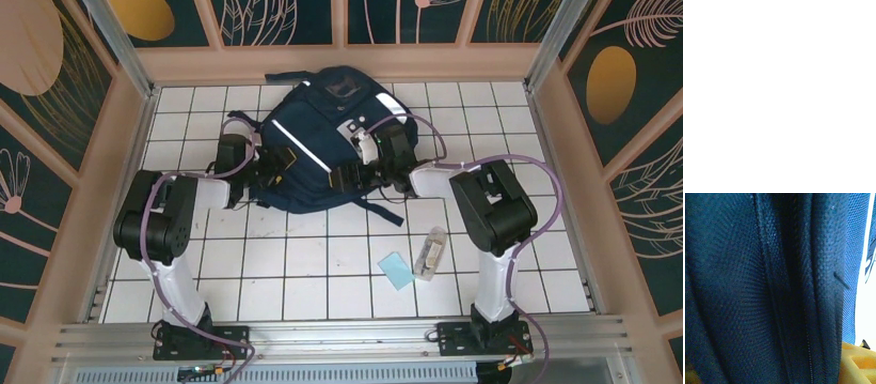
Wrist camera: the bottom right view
The sideways and vertical offset from the gripper's axis to the bag at 740,293 is 1.7cm to the left and 4.8cm up.
